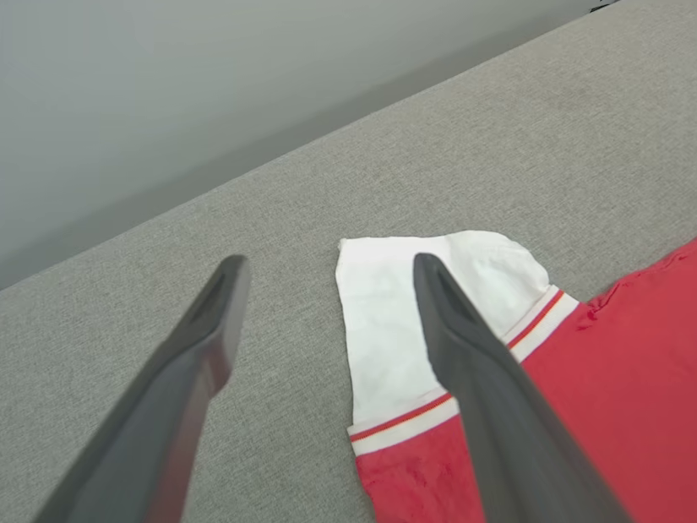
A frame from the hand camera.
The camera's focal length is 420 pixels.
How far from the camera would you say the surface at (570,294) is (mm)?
Depth: 283 mm.

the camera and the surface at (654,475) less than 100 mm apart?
no

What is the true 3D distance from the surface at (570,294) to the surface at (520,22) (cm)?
It's about 55.0 cm.

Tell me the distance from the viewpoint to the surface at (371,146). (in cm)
35.4 cm, roughly.

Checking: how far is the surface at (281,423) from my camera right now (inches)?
Close to 9.6 in.

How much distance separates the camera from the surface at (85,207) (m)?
0.510 m.

